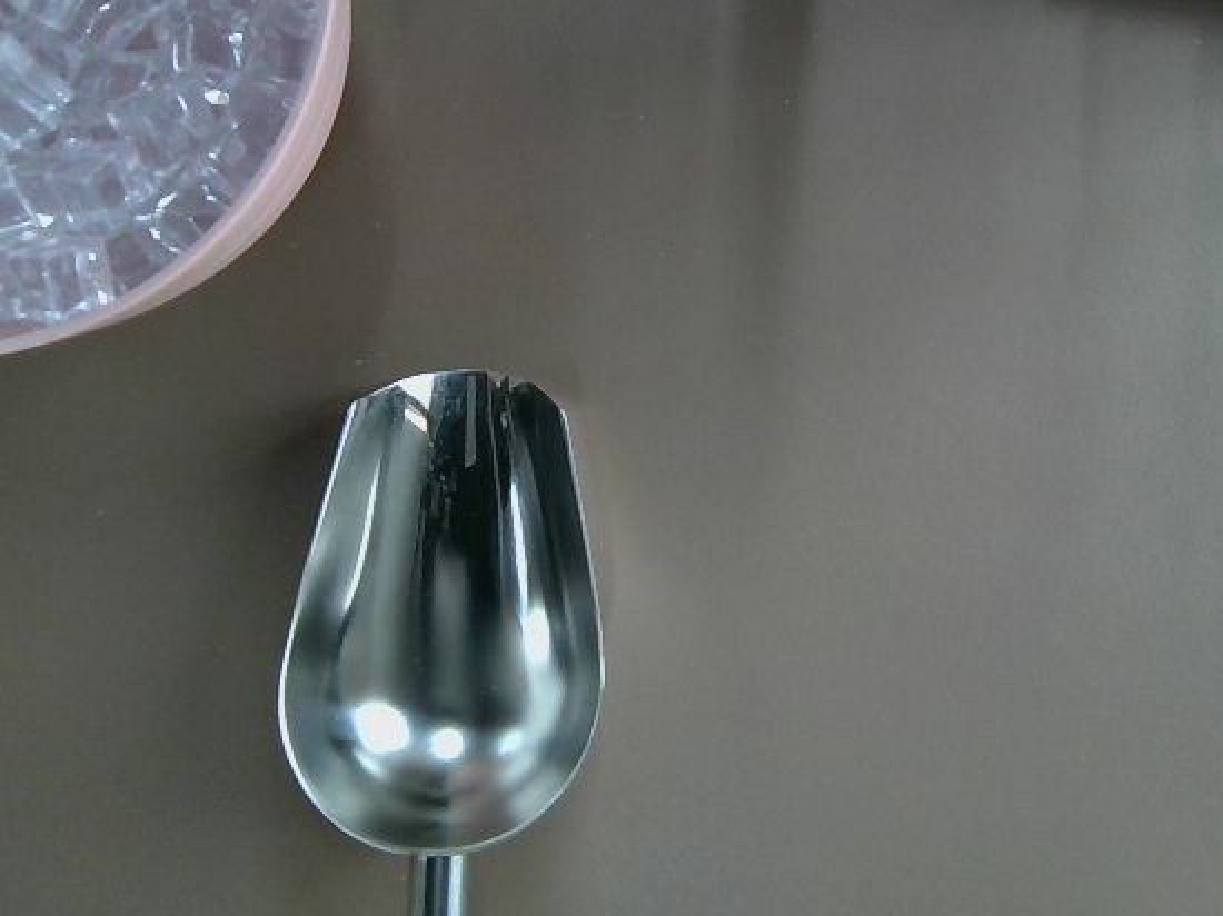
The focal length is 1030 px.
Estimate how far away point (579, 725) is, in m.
0.318
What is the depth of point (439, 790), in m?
0.316
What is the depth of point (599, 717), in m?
0.350
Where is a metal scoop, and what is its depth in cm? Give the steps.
Position in the image: (441, 665)
Opposite edges: (398, 851), (515, 383)
Size in pixels = √((515 − 398)² + (851 − 383)²) = 482 px
Actual size ≈ 14.5 cm
Depth = focal length × actual size ÷ size in pixels = 1030 × 14.5 ÷ 482 = 31.0 cm
